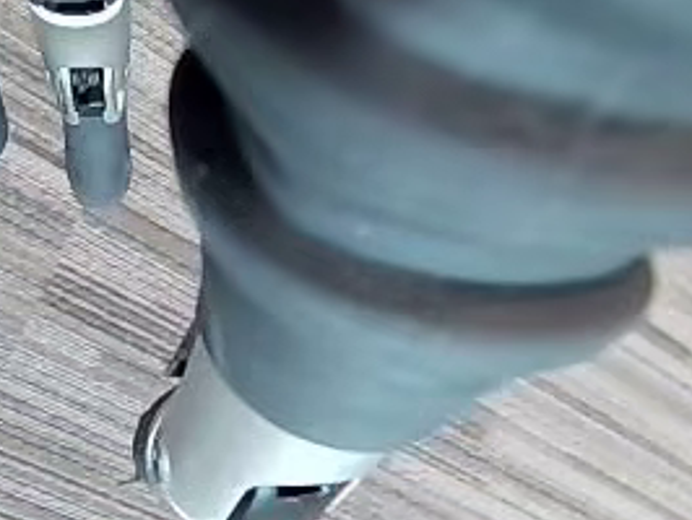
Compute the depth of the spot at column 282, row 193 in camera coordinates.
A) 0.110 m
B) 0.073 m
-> B)
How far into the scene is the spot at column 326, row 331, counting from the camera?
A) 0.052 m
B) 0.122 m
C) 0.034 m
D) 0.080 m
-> D)
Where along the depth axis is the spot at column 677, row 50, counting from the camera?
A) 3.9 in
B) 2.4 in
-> B)
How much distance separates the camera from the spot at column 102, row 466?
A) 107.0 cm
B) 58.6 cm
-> B)
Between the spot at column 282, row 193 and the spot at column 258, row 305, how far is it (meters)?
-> 0.014 m
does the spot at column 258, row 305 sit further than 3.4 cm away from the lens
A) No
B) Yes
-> B)
